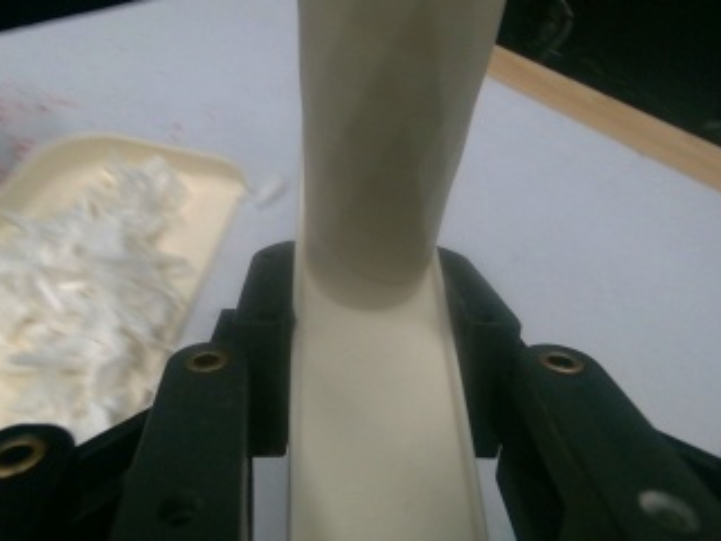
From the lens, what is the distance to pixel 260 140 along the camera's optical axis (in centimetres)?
30.2

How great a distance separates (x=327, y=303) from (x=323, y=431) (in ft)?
0.081

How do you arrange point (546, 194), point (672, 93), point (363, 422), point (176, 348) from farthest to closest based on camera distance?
1. point (672, 93)
2. point (546, 194)
3. point (176, 348)
4. point (363, 422)

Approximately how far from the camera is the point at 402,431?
7.4cm

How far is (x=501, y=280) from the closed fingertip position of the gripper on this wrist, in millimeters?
154

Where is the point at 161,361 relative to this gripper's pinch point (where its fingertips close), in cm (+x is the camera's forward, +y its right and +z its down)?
(8.1, -8.0, 3.1)

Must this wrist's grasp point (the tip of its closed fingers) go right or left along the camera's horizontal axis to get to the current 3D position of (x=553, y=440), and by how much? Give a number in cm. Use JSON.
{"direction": "right", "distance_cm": 2.4}

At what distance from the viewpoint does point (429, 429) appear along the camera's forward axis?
0.243 feet

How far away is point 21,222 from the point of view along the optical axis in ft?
0.738

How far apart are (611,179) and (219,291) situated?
0.826 ft

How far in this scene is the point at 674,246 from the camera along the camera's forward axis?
11.21 inches

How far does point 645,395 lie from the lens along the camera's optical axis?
0.218m

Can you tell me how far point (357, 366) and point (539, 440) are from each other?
0.029 m

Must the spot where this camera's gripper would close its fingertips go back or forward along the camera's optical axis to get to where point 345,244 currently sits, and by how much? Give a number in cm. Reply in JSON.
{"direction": "back", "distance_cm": 2.4}

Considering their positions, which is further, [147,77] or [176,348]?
[147,77]

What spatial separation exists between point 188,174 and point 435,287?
21.7 cm

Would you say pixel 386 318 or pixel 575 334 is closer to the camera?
pixel 386 318

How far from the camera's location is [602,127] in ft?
1.300

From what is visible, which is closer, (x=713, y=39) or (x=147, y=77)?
(x=147, y=77)

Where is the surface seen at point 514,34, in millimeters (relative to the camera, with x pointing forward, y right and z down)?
(1709, 520, -801)

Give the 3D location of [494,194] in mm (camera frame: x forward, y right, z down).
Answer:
(295, 78, -44)

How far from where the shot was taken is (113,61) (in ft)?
1.130

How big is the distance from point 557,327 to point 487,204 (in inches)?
3.38

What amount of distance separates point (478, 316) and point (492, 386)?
0.038 ft

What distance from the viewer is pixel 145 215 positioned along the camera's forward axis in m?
0.242

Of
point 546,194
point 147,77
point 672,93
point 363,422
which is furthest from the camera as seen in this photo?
point 672,93

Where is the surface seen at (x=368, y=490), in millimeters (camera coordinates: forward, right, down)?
(67, 1, 30)
